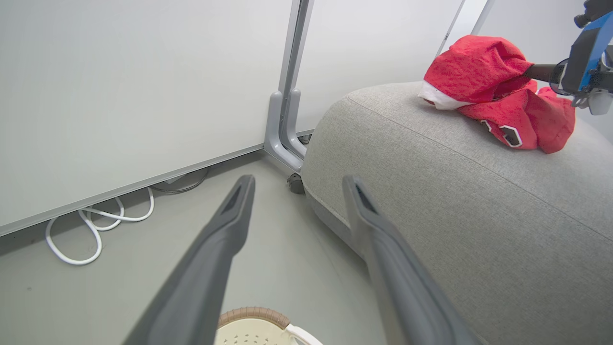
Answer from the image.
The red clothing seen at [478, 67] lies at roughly 33.1 centimetres from the camera.
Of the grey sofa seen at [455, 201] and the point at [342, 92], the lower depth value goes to the grey sofa seen at [455, 201].
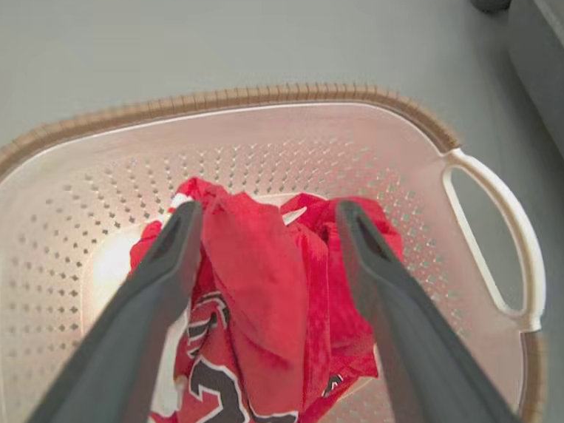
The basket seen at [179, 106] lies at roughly 20.0 centimetres from the camera.
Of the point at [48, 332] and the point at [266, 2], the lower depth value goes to the point at [48, 332].
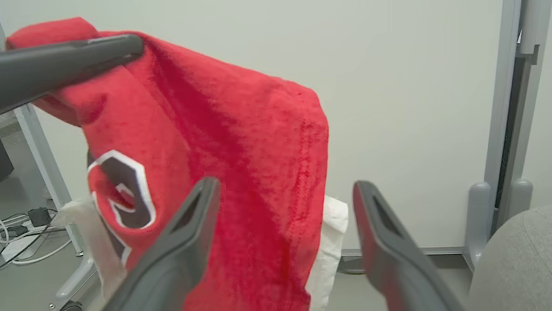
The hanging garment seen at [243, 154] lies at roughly 16.0 centimetres from the camera.
